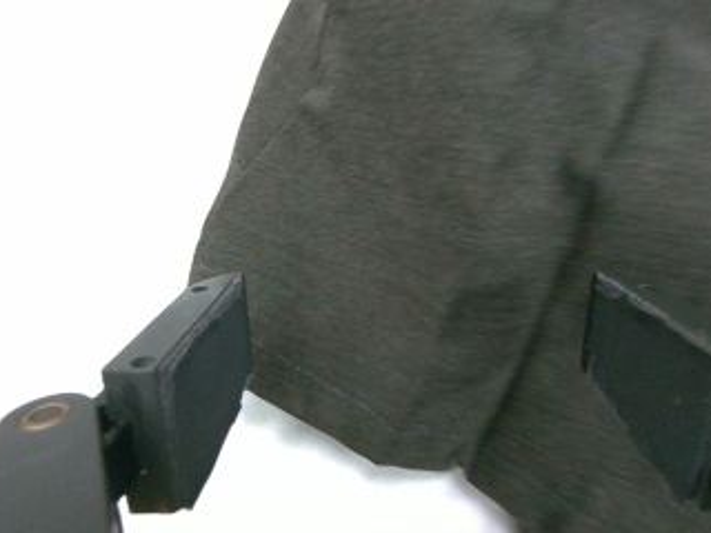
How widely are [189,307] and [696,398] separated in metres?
0.087

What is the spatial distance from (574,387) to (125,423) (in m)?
0.133

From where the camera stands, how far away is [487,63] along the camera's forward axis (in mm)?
149

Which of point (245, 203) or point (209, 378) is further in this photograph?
point (245, 203)

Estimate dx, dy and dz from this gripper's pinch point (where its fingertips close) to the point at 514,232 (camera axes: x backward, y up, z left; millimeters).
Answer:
(-35, 18, -34)

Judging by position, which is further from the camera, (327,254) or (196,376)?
(327,254)

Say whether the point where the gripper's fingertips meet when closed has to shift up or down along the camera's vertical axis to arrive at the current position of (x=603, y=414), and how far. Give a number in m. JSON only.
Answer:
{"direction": "down", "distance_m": 0.038}

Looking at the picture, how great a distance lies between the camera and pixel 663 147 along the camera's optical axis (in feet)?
0.464

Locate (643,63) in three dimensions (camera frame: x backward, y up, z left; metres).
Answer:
(-0.144, 0.063, -0.089)

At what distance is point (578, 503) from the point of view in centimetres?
14.8

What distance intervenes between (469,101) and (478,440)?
0.116 meters

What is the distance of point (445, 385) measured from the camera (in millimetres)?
165

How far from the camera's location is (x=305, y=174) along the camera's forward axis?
0.170 m

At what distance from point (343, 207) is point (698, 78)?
0.118 metres

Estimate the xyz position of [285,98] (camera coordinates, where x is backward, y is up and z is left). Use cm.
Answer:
(-17.3, 6.0, 2.5)

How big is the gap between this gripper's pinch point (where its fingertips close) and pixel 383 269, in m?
0.055

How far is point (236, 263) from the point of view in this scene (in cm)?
16.8

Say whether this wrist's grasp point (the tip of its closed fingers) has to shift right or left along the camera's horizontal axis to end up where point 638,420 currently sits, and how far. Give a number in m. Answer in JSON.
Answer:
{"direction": "right", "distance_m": 0.039}

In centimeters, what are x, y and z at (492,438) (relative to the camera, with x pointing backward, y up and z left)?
(-16.8, -6.1, -4.9)

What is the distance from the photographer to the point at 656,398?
3.31 inches

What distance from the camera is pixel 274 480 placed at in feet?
0.492

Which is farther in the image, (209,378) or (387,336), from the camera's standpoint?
(387,336)

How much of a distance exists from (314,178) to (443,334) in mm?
70

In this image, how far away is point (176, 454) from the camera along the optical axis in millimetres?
74
